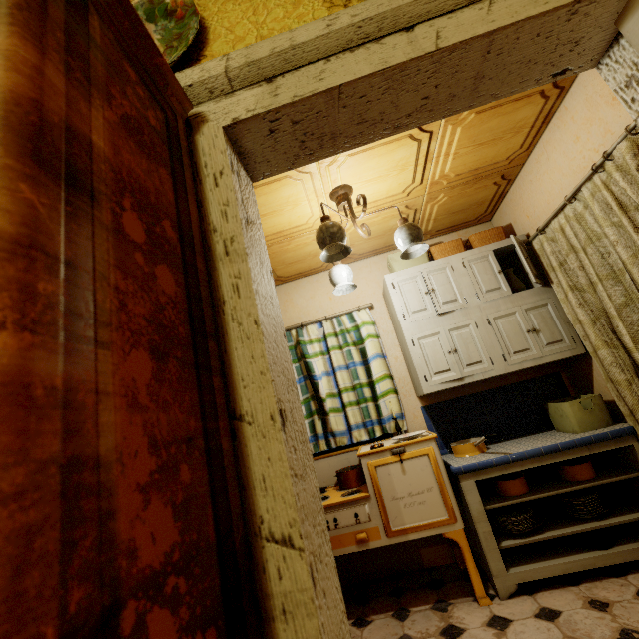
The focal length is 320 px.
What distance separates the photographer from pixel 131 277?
45 centimetres

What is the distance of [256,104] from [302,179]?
1417mm

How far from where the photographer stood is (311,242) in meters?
2.99

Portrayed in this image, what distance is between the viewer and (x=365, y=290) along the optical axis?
346 centimetres

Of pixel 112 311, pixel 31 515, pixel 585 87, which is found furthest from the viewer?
pixel 585 87

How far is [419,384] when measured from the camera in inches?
108

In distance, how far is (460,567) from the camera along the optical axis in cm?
256

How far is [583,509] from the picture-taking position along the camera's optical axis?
229cm

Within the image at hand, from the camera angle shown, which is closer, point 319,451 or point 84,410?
point 84,410

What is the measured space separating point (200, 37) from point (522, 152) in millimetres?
2511

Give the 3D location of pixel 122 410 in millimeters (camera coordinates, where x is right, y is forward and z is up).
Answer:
(-225, 364, -104)

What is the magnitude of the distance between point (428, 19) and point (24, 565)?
124 cm

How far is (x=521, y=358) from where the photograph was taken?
257 centimetres

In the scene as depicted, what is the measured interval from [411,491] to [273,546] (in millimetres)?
2083

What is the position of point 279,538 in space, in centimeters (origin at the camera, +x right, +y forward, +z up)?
(-7, 56, -38)

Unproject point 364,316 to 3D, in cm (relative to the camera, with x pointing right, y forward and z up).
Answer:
(47, 329, 4)

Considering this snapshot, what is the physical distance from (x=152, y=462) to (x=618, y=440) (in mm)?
2964

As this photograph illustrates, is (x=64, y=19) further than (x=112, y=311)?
Yes

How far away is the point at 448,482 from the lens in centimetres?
229

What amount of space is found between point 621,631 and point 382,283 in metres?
2.83

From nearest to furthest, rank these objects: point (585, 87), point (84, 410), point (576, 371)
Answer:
point (84, 410), point (585, 87), point (576, 371)

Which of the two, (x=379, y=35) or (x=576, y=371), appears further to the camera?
(x=576, y=371)

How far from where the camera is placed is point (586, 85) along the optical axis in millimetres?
1920
